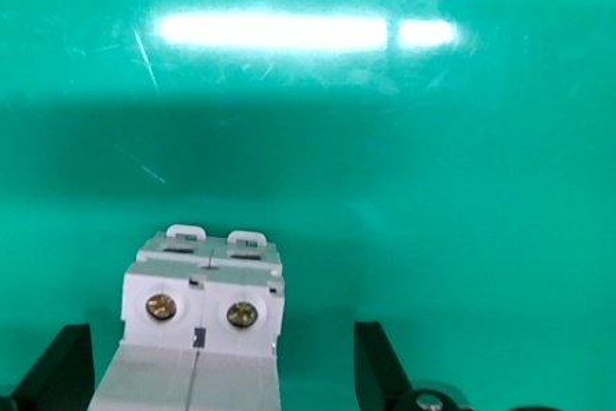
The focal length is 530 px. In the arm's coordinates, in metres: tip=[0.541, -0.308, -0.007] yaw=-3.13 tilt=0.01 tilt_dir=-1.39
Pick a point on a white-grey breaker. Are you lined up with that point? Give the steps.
White-grey breaker: at (197, 358)
Where the gripper would land: (222, 340)
Offset right in the image ≈ -0.003 m
Offset up in the image ≈ 0.018 m (measured in the arm's xy plane; from this camera angle, the point appears below the landing spot)
Image right, in the arm's axes = (cos(yaw), sin(yaw)) = (cos(-3.13), sin(-3.13)) = (-1.000, -0.012)
Image up, in the arm's axes = (-sin(yaw), cos(yaw)) = (0.012, -1.000)
Move = offset right × image right + offset up × image up = -0.003 × (-1.000, -0.012) + 0.018 × (0.012, -1.000) = (0.003, -0.018) m
New position = tip + move = (0.541, -0.308) + (0.003, -0.018) = (0.544, -0.326) m
Distance to move = √(0.003² + (-0.018)²) = 0.018 m
Lined up (within 0.02 m)? 0.018 < 0.02, so yes
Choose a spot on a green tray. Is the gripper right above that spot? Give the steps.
Green tray: at (255, 90)
Where the gripper would land: (222, 340)
Offset right in the image ≈ 0.011 m
Offset up in the image ≈ 0.076 m
Image right, in the arm's axes = (cos(yaw), sin(yaw)) = (cos(-3.13), sin(-3.13)) = (-1.000, -0.012)
Image up, in the arm's axes = (-sin(yaw), cos(yaw)) = (0.012, -1.000)
Move = offset right × image right + offset up × image up = 0.011 × (-1.000, -0.012) + 0.076 × (0.012, -1.000) = (-0.010, -0.076) m
New position = tip + move = (0.541, -0.308) + (-0.010, -0.076) = (0.531, -0.384) m
Distance to move = √((-0.010)² + (-0.076)²) = 0.077 m
Lined up (within 0.02 m)? 0.077 ≥ 0.02, so no
